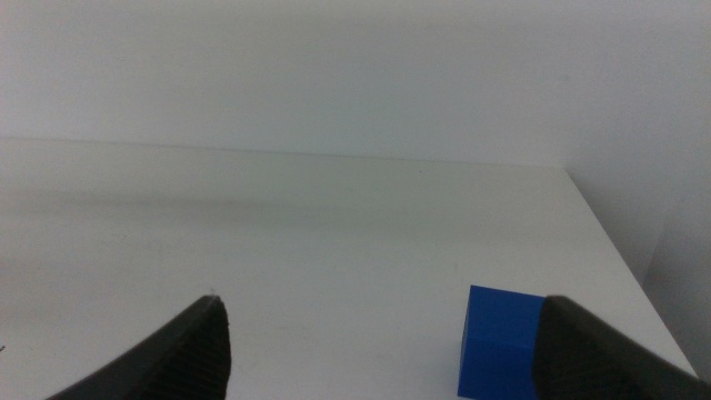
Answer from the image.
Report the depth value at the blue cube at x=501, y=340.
It's roughly 27.8 centimetres from the lens.
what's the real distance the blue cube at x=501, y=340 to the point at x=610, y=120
approx 42.7 centimetres
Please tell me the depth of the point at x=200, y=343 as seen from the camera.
Depth: 10.1 centimetres.
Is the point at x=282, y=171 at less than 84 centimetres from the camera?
Yes.
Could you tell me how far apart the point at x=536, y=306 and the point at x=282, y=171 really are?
approx 37.1 centimetres
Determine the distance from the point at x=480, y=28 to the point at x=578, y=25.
approx 10.5 centimetres
